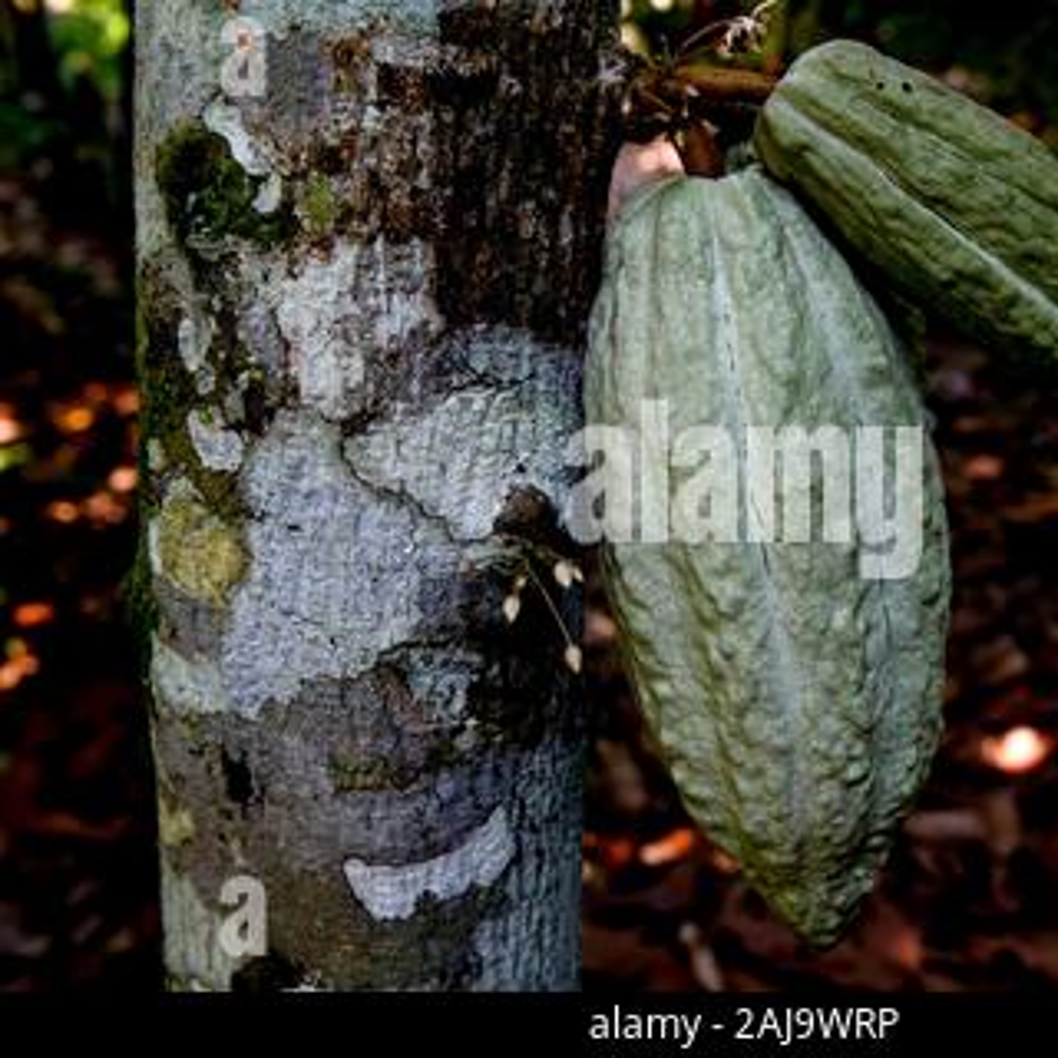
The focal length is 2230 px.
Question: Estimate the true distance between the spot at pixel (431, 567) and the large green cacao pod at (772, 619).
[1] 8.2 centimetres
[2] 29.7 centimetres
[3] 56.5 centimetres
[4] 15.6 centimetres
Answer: 1

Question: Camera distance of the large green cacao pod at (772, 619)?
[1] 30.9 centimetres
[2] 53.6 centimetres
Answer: 2

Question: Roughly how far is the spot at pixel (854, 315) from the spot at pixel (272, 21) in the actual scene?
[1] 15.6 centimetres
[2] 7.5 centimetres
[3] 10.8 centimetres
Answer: 1

